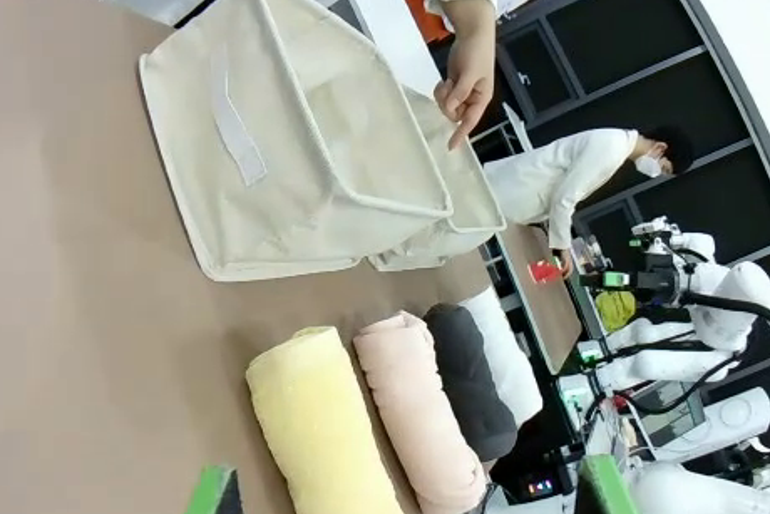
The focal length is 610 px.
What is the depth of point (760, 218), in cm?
419.1
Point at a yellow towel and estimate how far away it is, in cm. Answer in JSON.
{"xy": [335, 466], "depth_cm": 42.4}
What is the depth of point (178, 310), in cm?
41.4
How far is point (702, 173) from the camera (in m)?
4.339
